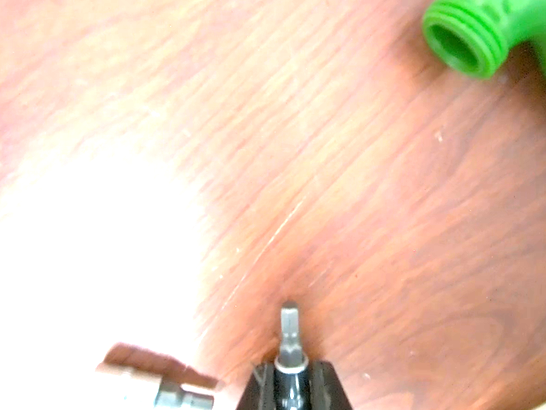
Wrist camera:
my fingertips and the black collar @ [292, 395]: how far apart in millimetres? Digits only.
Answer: 10
